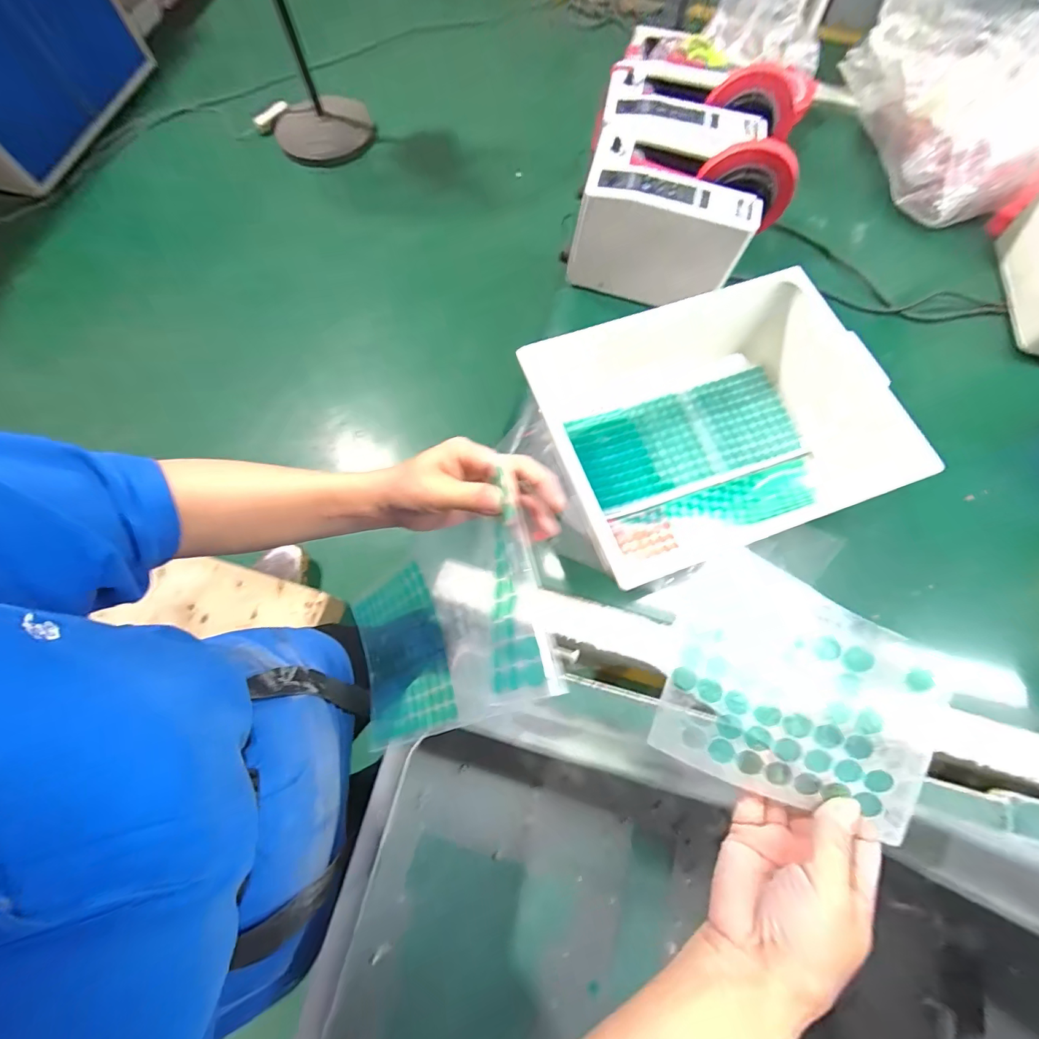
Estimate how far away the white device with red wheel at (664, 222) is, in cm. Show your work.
Endpoints: (587, 175), (762, 228)
Actual size: about 24.6 cm
Apparent size = sqrt((762 - 587)^2 + (228 - 175)^2) = 183 px
Focal length: about 440 px
Depth = focal length * actual size / apparent size = 440 * 24.6 / 183 = 59.1 cm
